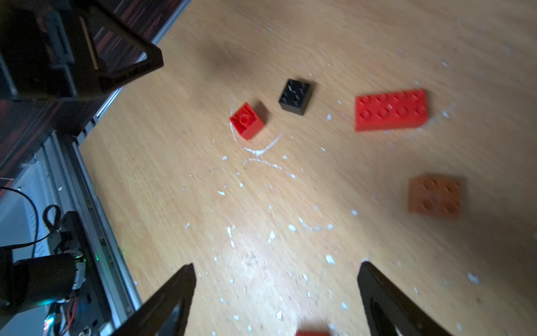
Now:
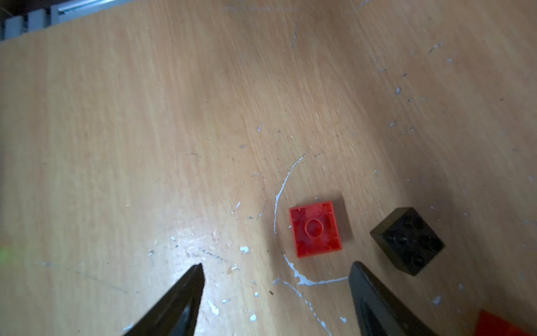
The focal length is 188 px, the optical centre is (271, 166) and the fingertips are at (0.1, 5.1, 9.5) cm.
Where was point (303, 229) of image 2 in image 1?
[240, 124]
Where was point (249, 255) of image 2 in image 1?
[228, 159]
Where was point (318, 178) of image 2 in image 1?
[245, 100]
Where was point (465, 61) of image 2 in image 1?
out of view
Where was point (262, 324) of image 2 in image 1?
[246, 185]
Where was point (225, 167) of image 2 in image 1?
[201, 128]
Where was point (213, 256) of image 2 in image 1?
[211, 170]
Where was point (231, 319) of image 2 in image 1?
[232, 192]
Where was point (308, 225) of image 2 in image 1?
[241, 120]
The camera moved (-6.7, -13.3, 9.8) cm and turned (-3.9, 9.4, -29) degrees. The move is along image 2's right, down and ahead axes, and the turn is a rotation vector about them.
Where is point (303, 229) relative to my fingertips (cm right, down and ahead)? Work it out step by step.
In image 1: (240, 124)
Lens distortion: small
Without the rotation = (240, 124) rotated by (3.9, -9.4, 29) degrees = (237, 91)
Shift in y = 91 - 229 = -138 px
Pixels from centre = 91 - 166 = -75 px
Depth = (focal length * move down - pixels from centre * move ahead) / shift = (188 * (-13.3) - (-75) * 9.8) / (-138) = (-2500.4 - (-735)) / (-138) = -1765.4 / (-138) = 12.8 cm
Right of the camera: about 2.2 cm
Down from the camera: about 4.0 cm
Offset = (right, down, depth) - fingertips = (2.2, 4.0, 12.8) - (0.1, 5.1, 9.5) = (2.1, -1.1, 3.3) cm
Is that point where the fingertips would close? no
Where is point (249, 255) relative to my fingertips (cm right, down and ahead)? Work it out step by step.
In image 1: (228, 159)
Lens distortion: small
Without the rotation = (228, 159) rotated by (3.9, -9.4, 29) degrees = (208, 117)
Shift in y = 117 - 255 = -138 px
Pixels from centre = 117 - 166 = -49 px
Depth = (focal length * move down - pixels from centre * move ahead) / shift = (188 * (-13.3) - (-49) * 9.8) / (-138) = (-2500.4 - (-480.2)) / (-138) = -2020.2 / (-138) = 14.6 cm
Right of the camera: about -1.7 cm
Down from the camera: about 6.5 cm
Offset = (right, down, depth) - fingertips = (-1.7, 6.5, 14.6) - (0.1, 5.1, 9.5) = (-1.8, 1.4, 5.1) cm
Is that point where the fingertips would close? no
